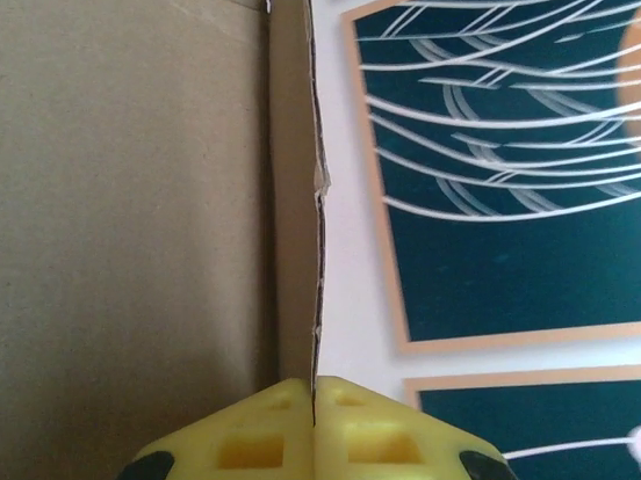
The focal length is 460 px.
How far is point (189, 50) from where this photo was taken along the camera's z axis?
0.528 feet

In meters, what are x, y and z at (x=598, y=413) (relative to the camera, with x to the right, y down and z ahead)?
(0.216, 0.135, 0.364)

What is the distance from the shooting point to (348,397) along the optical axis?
8.1 cm

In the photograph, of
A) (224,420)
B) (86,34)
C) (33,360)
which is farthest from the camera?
(86,34)

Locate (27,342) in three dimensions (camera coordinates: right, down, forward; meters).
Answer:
(-0.078, 0.027, 0.118)

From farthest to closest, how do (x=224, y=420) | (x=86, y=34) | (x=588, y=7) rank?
(x=588, y=7)
(x=86, y=34)
(x=224, y=420)

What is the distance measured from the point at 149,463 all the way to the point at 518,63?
0.416 m

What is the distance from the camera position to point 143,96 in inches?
5.85

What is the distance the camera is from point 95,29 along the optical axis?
5.64 inches

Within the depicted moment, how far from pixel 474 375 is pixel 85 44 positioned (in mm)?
372

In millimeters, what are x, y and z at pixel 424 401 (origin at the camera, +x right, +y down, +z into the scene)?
(91, 143, 409)

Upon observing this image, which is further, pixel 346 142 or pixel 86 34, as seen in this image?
pixel 346 142

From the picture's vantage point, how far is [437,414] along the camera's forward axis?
40.6cm

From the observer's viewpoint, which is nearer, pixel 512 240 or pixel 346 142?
pixel 512 240

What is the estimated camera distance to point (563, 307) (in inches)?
14.67

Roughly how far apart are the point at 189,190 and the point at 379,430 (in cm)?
10.6

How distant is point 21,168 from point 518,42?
0.390 metres

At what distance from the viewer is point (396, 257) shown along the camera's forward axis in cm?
42.0

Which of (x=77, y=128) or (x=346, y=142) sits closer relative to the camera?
(x=77, y=128)

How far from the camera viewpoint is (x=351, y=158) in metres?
0.435

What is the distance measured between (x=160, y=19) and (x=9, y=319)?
0.109 metres

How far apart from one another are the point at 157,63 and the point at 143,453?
0.431 feet

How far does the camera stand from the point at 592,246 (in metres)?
0.366
